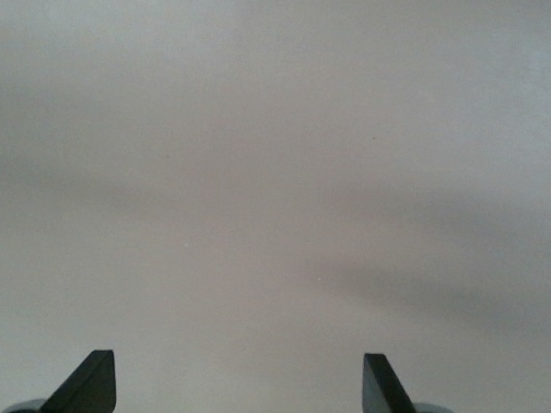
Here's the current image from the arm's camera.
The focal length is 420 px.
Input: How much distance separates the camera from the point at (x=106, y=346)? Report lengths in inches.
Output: About 21.0 inches.
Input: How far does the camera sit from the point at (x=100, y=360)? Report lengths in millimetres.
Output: It's roughly 137 millimetres from the lens.
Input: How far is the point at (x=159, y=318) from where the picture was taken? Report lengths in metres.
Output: The point at (x=159, y=318) sits about 0.516 metres away.
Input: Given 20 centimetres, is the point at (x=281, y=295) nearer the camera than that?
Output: No
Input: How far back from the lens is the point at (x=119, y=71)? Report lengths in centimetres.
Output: Roughly 43.3 centimetres.
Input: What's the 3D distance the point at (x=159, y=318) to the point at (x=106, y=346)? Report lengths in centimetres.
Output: Roughly 8.6 centimetres.
